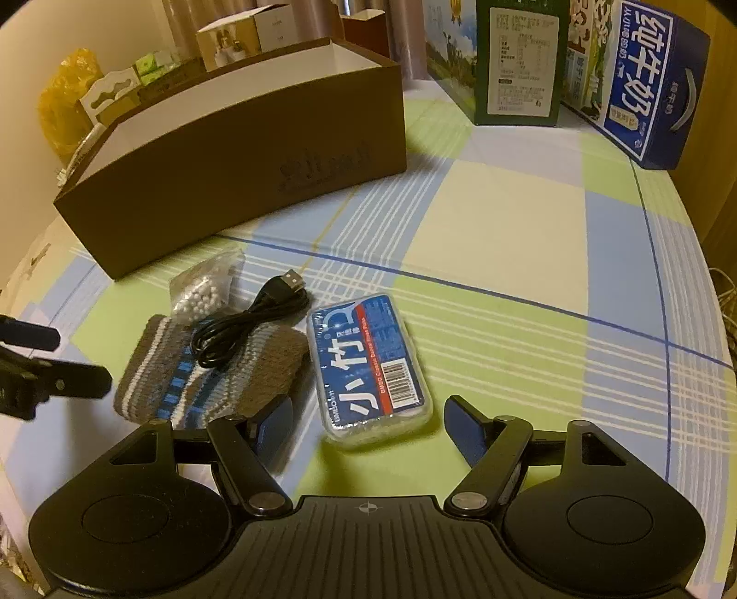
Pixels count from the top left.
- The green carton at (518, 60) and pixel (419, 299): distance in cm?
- 33.0 centimeters.
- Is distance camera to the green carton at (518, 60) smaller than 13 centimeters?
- No.
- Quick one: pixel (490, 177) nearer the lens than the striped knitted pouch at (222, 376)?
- No.
